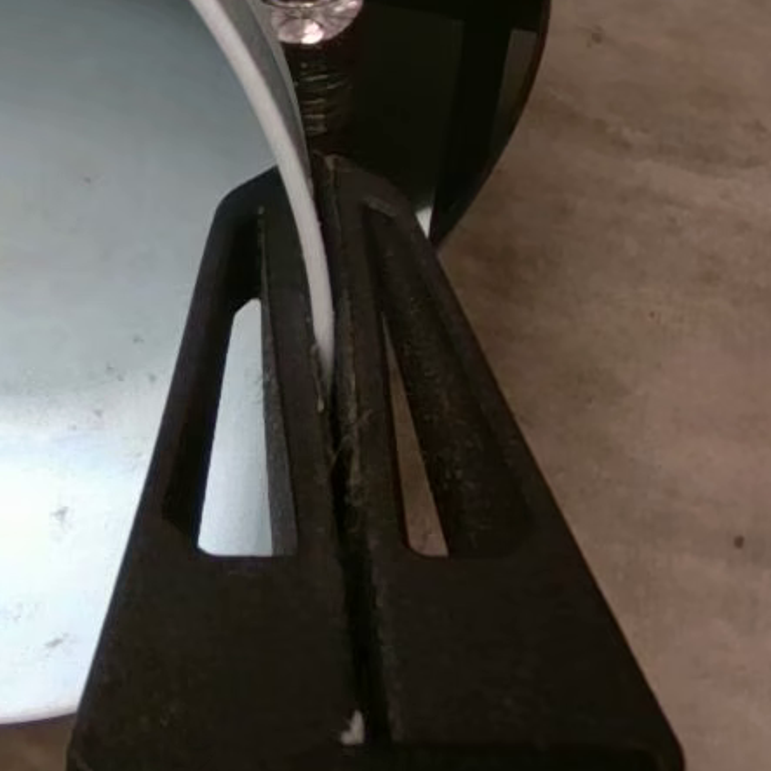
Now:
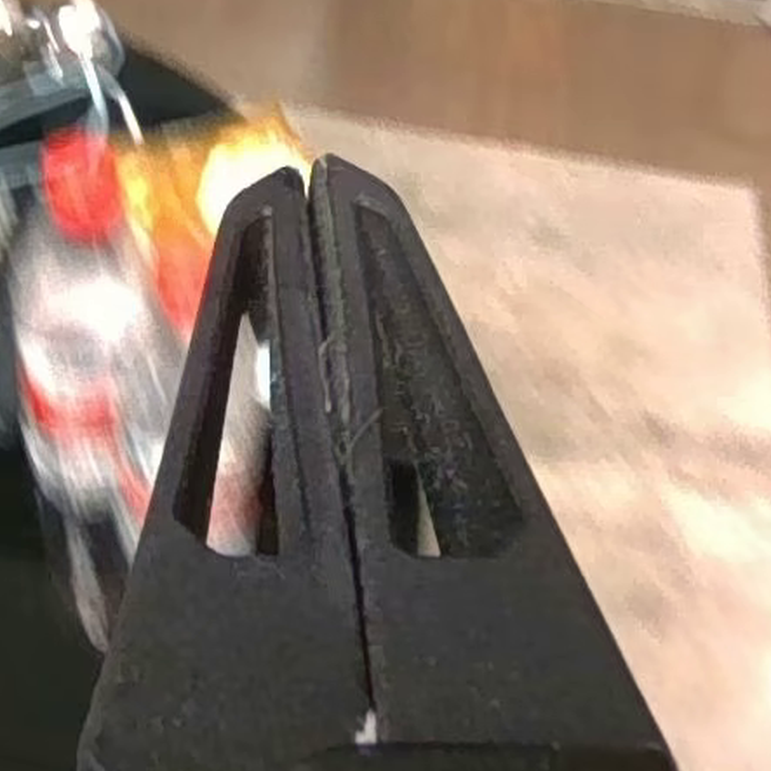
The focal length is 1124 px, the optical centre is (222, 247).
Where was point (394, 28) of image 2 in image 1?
out of view
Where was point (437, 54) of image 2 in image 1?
out of view
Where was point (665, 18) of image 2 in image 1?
out of view
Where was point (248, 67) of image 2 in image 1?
out of view
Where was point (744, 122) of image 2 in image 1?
out of view
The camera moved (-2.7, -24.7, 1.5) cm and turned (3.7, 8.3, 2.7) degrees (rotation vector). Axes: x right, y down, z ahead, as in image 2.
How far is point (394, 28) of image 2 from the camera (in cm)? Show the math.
Match in image 1: out of view, so can't triangulate
Depth by eye ~ 175.4 cm
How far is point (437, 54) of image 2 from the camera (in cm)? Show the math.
Match in image 1: out of view, so can't triangulate
Depth by eye ~ 170.2 cm
